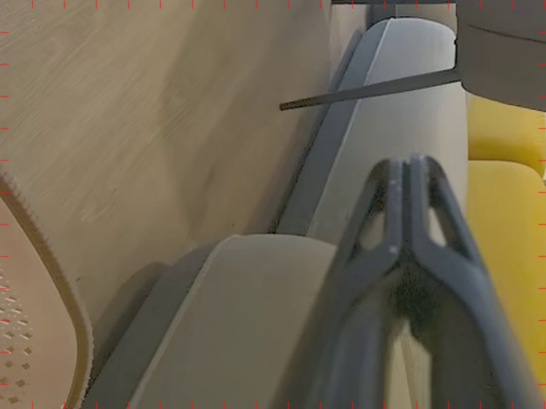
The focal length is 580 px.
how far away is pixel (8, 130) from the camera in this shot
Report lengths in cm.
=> 65.7
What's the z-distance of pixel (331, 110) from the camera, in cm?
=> 145.6
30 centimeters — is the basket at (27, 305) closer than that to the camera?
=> No.
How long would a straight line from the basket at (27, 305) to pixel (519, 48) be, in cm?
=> 84.1
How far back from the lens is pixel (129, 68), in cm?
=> 81.9
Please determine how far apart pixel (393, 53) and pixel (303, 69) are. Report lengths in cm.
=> 38.3
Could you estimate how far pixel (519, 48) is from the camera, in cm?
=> 96.1
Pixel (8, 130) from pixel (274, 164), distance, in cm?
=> 67.2
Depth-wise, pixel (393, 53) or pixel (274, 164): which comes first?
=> pixel (274, 164)
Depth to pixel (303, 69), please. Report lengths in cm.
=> 139.8
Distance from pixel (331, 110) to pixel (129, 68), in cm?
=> 72.0
